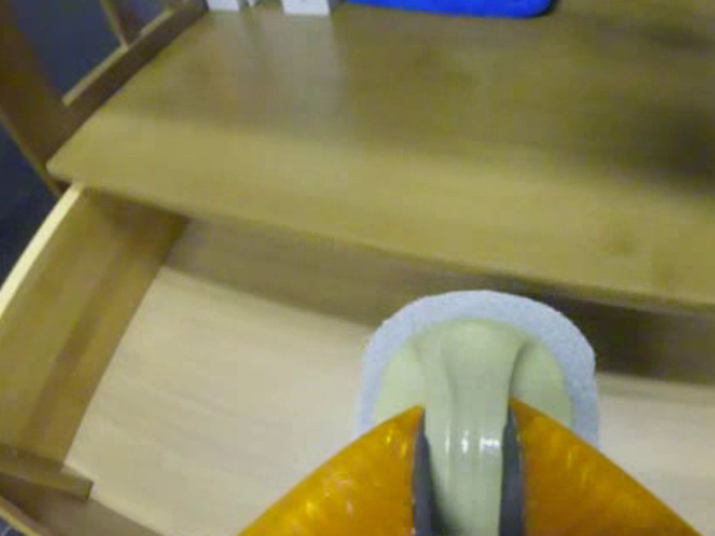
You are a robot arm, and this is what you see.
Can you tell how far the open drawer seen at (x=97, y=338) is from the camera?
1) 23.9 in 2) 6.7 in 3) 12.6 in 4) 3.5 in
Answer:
3) 12.6 in
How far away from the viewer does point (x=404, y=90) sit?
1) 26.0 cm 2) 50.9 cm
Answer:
1) 26.0 cm
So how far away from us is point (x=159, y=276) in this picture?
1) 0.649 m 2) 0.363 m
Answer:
2) 0.363 m
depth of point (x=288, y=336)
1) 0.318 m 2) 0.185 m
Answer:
1) 0.318 m
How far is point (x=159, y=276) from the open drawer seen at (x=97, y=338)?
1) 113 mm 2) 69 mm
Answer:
2) 69 mm
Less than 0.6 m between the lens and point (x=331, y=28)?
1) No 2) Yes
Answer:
2) Yes
